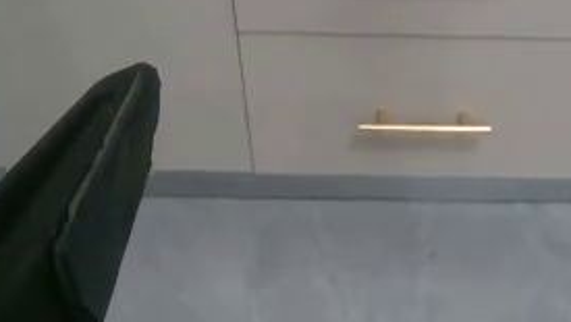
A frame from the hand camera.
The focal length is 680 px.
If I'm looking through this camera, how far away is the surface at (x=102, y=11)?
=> 74.3 cm
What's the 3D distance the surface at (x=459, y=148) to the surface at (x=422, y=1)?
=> 24.6 cm
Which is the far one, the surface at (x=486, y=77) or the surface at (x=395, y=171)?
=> the surface at (x=395, y=171)
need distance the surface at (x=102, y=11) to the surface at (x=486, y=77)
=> 43.6 cm
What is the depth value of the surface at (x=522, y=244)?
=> 85.8 cm
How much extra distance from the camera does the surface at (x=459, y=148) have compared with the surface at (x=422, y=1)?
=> 17.4 cm
